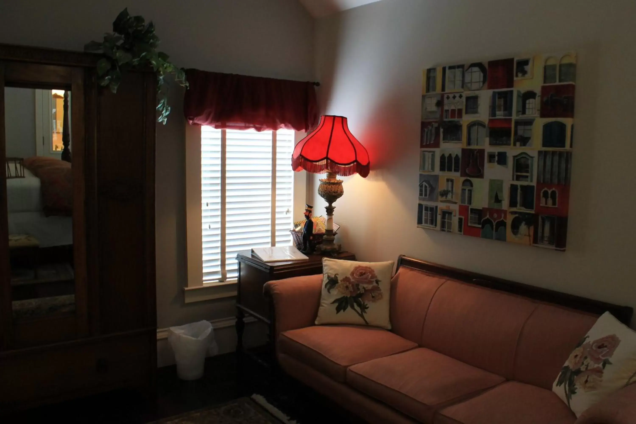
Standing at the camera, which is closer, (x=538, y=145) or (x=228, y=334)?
(x=538, y=145)

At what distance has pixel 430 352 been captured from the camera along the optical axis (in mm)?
2766

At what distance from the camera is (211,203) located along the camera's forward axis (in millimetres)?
3631

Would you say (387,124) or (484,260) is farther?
(387,124)

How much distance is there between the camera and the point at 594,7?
93.6 inches

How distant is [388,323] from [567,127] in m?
1.40

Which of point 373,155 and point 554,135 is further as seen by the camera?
point 373,155

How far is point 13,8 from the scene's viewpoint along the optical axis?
114 inches

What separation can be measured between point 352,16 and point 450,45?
0.91 meters

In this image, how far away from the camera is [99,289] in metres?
2.86

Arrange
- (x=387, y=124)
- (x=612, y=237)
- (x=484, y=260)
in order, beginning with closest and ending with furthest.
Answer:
(x=612, y=237) → (x=484, y=260) → (x=387, y=124)

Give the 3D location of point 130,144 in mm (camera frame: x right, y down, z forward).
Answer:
(-1001, -362, 2869)

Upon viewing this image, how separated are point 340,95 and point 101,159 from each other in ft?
5.63

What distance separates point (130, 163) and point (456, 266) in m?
1.88

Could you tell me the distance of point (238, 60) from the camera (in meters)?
3.66

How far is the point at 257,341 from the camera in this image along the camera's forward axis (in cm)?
393

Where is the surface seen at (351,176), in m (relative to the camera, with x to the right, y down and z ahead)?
(0.23, -0.24, 3.73)

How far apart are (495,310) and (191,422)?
1659 mm

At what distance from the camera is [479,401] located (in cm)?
219

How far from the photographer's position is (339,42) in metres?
3.78

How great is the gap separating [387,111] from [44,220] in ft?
6.78

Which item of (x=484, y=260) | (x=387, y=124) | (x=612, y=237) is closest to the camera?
(x=612, y=237)

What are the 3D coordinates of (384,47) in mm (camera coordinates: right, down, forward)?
(422, -1045, 3416)
